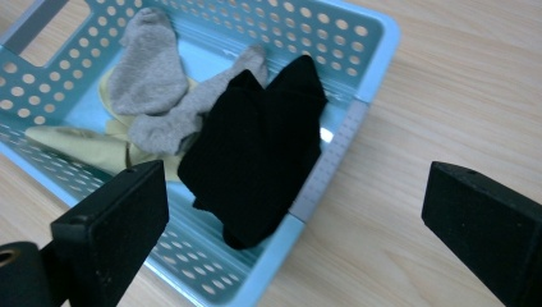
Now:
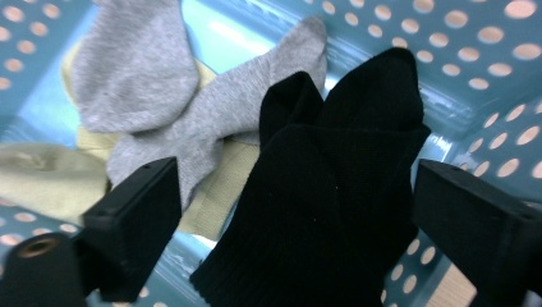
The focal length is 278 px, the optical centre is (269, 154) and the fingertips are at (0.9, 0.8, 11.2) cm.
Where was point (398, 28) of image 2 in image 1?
[302, 45]
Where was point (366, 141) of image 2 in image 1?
[278, 97]
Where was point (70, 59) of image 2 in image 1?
[106, 79]
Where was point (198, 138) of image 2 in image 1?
[186, 112]
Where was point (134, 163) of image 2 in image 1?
[146, 126]
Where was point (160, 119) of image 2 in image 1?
[162, 105]
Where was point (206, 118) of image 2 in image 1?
[191, 103]
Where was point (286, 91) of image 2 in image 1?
[238, 80]
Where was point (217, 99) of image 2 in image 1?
[199, 94]
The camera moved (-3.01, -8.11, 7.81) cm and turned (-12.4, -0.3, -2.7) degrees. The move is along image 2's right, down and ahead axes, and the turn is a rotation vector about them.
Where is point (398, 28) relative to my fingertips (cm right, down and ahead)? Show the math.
In image 1: (302, 45)
Lens distortion: small
Corrected for the turn = (302, 45) rotated by (12.4, 0.3, 2.7) degrees = (315, -30)
Disparity in x = 315 − 398 = -83 px
Pixels from centre = 315 − 269 = 46 px
Depth = (focal length × move right − pixels from centre × move ahead) ÷ disparity = (278 × (-3.01) − 46 × 7.81) ÷ (-83) = (-836.78 − 359.26) ÷ (-83) = -1196.04 ÷ (-83) = 14.4 cm
Right of the camera = (x − centre x) × depth ÷ focal length = (398 − 269) × 14.4 ÷ 278 = 6.7 cm
Down from the camera = (y − centre y) × depth ÷ focal length = (28 − 154) × 14.4 ÷ 278 = -6.5 cm
Offset = (right, down, depth) − fingertips = (6.7, -6.5, 14.4) − (0.9, 0.8, 11.2) = (5.8, -7.3, 3.2) cm
Would closing now pinch that exact spot? no
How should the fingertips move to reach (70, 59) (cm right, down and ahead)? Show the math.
In image 1: (106, 79)
Lens distortion: small
Corrected for the turn = (106, 79) rotated by (12.4, 0.3, 2.7) degrees = (99, 1)
Disparity in y = 1 − 59 = -58 px
Pixels from centre = 1 − 154 = -153 px
Depth = (focal length × move down − pixels from centre × move ahead) ÷ disparity = (278 × (-8.11) − (-153) × 7.81) ÷ (-58) = (-2254.58 − (-1194.93)) ÷ (-58) = -1059.65 ÷ (-58) = 18.3 cm
Right of the camera = (x − centre x) × depth ÷ focal length = (70 − 269) × 18.3 ÷ 278 = -13.1 cm
Down from the camera = (y − centre y) × depth ÷ focal length = (59 − 154) × 18.3 ÷ 278 = -6.3 cm
Offset = (right, down, depth) − fingertips = (-13.1, -6.3, 18.3) − (0.9, 0.8, 11.2) = (-14.0, -7.1, 7.1) cm
Would closing now pinch that exact spot? no
